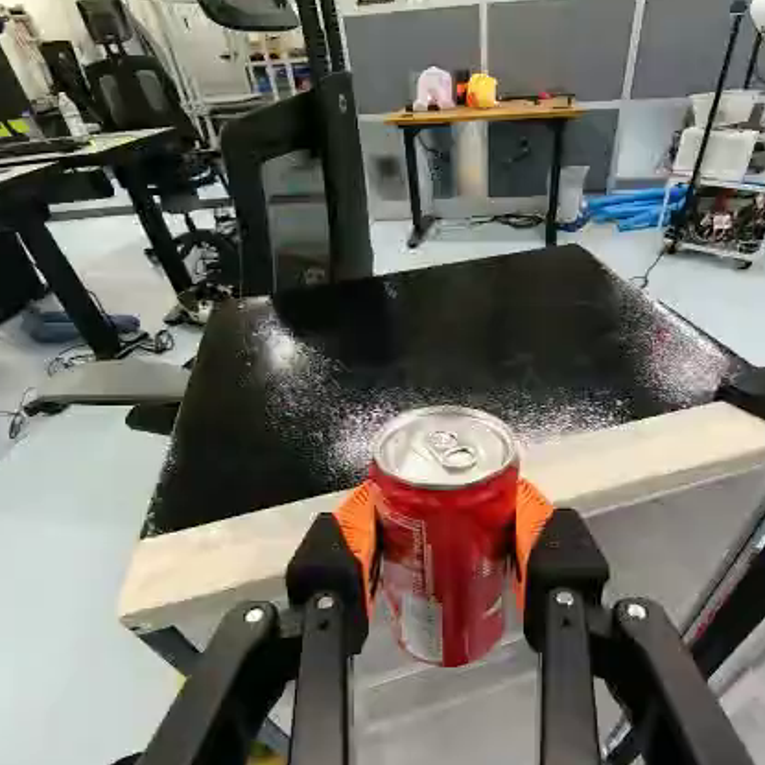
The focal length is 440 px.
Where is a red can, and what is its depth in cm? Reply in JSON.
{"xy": [424, 581], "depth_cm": 16.8}
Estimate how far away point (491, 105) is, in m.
2.423
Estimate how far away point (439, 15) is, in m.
2.357
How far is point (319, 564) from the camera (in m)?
0.132
